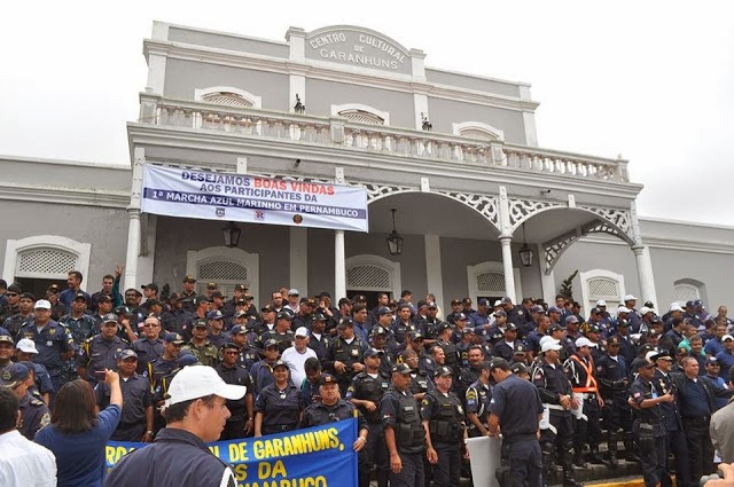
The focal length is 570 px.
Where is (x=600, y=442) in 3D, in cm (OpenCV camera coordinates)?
(371, 317, 901)

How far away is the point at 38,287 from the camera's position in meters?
13.9

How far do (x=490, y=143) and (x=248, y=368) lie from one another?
28.6ft

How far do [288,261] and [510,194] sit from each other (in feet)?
18.5

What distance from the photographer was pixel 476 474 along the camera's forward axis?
21.1 feet

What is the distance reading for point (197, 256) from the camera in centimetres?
1320

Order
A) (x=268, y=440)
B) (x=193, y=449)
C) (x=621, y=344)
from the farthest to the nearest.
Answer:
1. (x=621, y=344)
2. (x=268, y=440)
3. (x=193, y=449)

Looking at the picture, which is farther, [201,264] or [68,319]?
[201,264]

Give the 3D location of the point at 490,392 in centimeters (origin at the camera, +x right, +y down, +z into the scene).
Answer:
(161, 195, 740)

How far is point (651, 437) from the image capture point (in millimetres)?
7277

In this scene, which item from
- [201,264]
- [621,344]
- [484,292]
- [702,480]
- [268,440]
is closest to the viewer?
[702,480]

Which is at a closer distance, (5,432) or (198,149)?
(5,432)

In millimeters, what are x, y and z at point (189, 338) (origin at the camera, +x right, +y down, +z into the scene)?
(-2582, 1387, 8266)

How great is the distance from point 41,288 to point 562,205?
42.3 feet

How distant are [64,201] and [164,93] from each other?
12.4ft

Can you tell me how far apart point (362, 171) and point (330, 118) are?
1346mm

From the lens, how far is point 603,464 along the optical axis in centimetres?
831

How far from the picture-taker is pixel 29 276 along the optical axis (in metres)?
12.9

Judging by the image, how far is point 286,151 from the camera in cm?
1172

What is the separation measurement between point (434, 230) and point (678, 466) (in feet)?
29.8

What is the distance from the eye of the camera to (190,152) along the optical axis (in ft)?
36.7

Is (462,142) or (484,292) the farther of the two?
(484,292)

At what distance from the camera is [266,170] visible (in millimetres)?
11602
